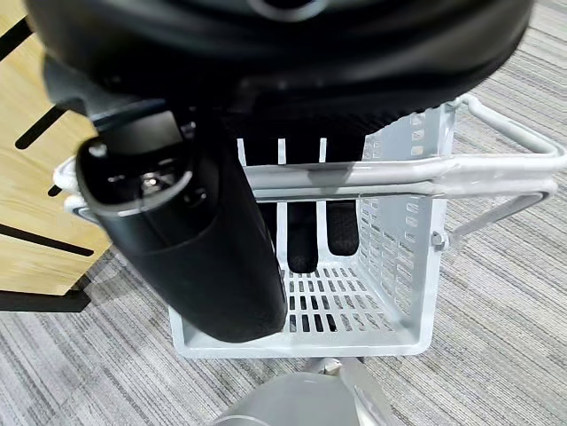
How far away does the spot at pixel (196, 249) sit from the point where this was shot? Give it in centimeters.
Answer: approx. 6.0 centimeters
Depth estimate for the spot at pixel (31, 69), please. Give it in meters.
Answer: approx. 0.336 meters
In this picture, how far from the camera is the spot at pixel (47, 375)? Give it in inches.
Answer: approx. 25.2 inches
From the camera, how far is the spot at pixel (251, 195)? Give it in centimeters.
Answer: approx. 7.5 centimeters
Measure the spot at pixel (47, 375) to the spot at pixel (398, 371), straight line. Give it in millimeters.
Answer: approx. 806 millimeters
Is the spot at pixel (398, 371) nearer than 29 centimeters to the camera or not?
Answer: no
